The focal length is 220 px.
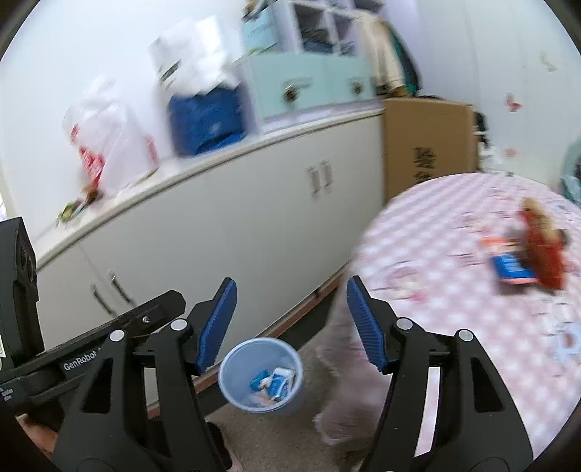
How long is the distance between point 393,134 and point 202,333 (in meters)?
1.147

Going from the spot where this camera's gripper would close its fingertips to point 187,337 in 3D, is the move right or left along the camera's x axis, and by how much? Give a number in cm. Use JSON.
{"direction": "left", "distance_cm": 4.1}

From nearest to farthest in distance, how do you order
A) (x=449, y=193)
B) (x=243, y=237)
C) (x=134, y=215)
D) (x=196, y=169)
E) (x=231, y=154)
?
(x=449, y=193) < (x=134, y=215) < (x=196, y=169) < (x=231, y=154) < (x=243, y=237)

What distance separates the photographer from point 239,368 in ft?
2.030

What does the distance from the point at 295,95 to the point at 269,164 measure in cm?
30.6

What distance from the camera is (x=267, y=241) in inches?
28.93

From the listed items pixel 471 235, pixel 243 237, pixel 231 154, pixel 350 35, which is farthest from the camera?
pixel 350 35

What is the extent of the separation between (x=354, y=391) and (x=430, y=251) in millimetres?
164

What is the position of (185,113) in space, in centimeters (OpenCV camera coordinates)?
(-33.9, -35.2, 59.5)

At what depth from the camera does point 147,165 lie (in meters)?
0.558

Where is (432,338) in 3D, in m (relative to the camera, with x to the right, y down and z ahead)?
(0.055, 0.045, 0.066)

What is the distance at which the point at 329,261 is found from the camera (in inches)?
39.86

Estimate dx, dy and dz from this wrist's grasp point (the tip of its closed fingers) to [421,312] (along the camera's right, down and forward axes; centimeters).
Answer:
(10.7, 3.8, 2.5)

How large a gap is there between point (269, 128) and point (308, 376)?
0.931 metres

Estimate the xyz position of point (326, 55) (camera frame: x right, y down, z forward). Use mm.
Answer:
(150, -730, 764)

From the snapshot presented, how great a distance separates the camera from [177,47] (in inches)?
19.39

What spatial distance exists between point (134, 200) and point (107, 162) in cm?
19.3

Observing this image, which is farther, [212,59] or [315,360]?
[315,360]

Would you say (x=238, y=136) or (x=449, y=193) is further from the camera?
(x=238, y=136)

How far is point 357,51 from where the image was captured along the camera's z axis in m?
0.928

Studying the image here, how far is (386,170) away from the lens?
1.103 meters

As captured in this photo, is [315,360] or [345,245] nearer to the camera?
[315,360]

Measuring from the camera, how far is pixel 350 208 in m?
1.003

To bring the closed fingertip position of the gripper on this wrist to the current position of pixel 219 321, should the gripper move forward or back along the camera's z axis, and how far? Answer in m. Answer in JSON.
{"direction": "back", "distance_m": 0.040}

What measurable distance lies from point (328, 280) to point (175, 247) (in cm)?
74.6

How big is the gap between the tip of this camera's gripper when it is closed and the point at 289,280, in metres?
0.760

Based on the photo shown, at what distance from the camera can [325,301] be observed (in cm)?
103.9
